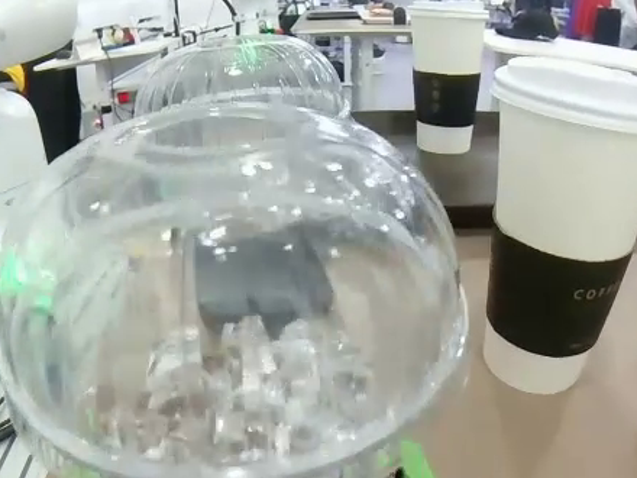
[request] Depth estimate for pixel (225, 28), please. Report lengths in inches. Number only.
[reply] 90.3
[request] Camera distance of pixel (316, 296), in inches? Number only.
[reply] 3.6
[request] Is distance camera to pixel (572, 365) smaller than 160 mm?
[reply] no
